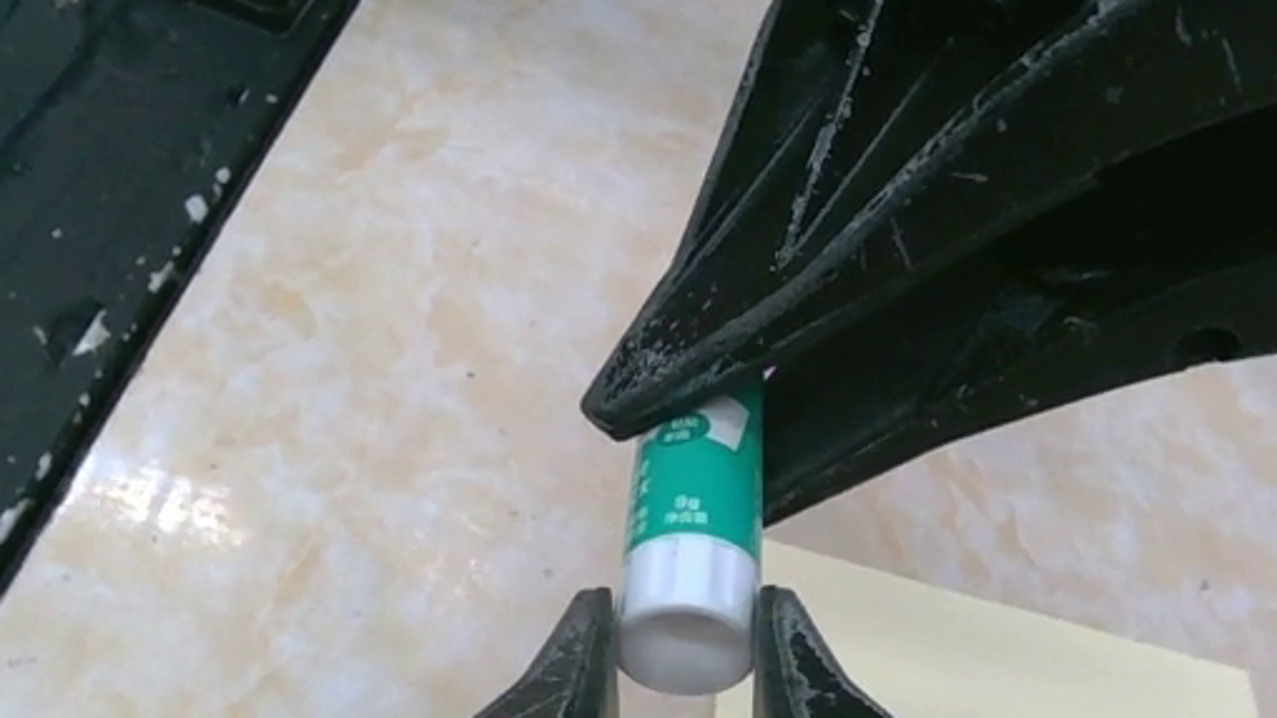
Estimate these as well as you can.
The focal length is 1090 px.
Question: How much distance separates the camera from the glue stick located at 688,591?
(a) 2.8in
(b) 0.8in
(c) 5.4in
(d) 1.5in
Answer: c

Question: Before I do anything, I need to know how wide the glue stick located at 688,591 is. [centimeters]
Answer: 1.7cm

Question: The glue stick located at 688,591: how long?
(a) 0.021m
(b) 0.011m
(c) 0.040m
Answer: c

